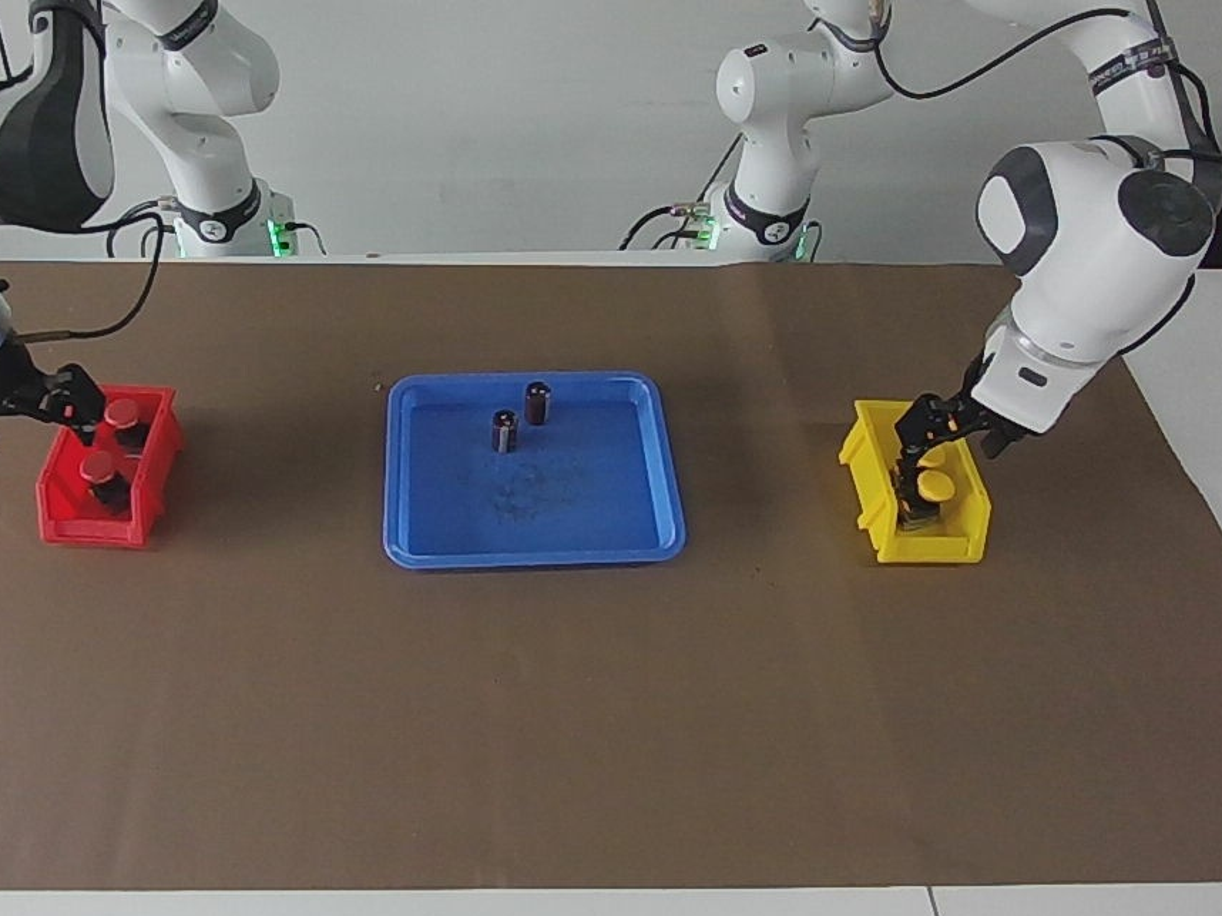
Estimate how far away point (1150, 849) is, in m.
0.814
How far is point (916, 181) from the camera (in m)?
1.934
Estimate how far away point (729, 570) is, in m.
0.971
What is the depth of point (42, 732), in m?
0.855
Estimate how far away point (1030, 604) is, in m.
0.954
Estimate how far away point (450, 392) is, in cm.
109.4
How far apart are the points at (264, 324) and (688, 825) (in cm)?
79.3
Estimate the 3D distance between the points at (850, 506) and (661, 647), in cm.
29.3
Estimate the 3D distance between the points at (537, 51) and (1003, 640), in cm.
127.8
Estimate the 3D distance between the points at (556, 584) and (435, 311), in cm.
43.2
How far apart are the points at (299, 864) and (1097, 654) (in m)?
0.839
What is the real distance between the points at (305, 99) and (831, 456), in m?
1.230
